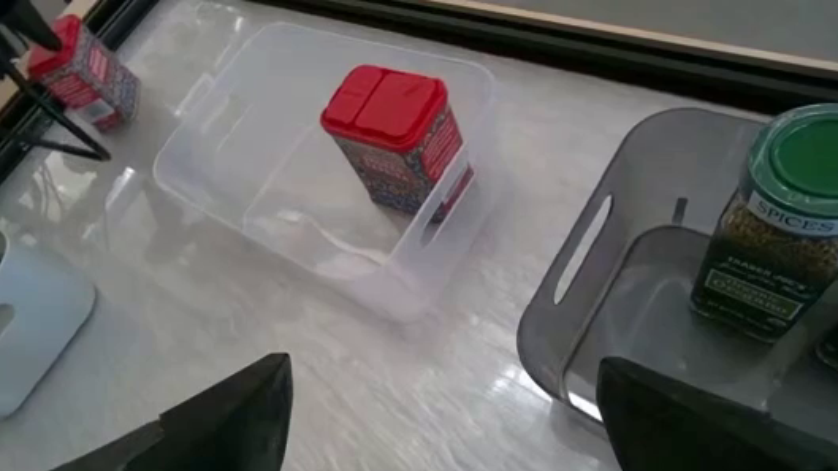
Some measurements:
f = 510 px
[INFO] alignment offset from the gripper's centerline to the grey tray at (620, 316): 10.8 centimetres right, then 5.5 centimetres down
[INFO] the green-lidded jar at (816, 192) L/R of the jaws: right
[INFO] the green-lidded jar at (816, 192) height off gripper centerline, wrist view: 2.8 centimetres up
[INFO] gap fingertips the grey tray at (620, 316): 19.8 centimetres
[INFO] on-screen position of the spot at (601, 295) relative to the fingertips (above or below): above
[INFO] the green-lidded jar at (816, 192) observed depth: 15.9 centimetres
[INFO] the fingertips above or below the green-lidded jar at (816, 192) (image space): below
